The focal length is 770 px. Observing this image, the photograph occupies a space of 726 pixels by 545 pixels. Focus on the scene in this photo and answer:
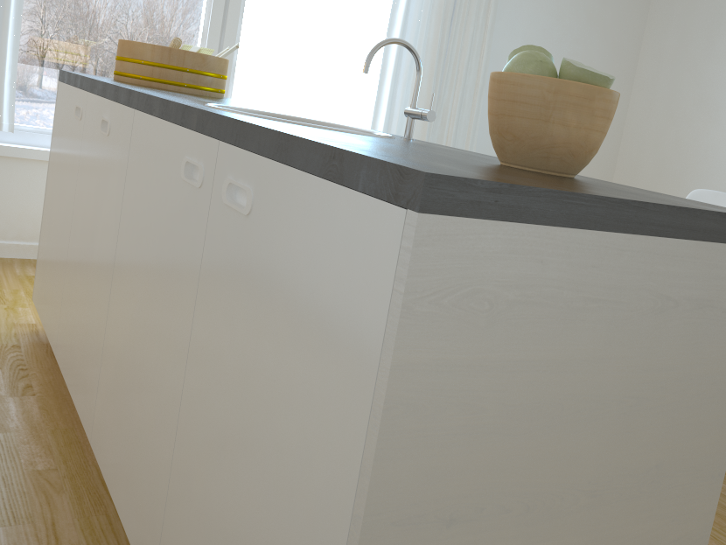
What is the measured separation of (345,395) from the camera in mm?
850

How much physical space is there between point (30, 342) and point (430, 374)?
2.33 meters

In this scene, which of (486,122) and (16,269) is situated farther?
(486,122)

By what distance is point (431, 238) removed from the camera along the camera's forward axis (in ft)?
2.48

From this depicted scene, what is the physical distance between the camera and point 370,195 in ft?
2.72

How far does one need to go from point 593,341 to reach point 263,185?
487 millimetres

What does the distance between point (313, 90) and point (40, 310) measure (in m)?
2.23

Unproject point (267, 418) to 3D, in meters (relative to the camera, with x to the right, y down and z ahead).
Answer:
(-0.12, 0.19, 1.03)

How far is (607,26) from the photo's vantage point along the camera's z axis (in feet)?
17.2

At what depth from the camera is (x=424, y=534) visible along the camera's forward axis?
0.85 metres

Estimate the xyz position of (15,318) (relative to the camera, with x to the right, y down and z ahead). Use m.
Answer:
(-1.31, 0.17, 2.99)

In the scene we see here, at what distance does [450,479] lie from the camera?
0.85 metres

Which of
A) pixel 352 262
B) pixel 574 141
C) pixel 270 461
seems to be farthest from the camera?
pixel 574 141

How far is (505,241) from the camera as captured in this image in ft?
2.64

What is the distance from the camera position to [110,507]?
185 cm

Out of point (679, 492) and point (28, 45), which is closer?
point (679, 492)

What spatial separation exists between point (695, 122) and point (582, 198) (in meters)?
4.73

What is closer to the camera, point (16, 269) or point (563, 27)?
point (16, 269)

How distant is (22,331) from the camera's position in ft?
9.40

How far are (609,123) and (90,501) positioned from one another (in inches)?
56.8

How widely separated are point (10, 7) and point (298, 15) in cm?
149

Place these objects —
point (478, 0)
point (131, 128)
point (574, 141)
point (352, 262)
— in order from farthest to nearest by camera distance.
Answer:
point (478, 0), point (131, 128), point (574, 141), point (352, 262)

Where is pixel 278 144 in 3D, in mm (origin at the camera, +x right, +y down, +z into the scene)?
(-114, -173, 1041)
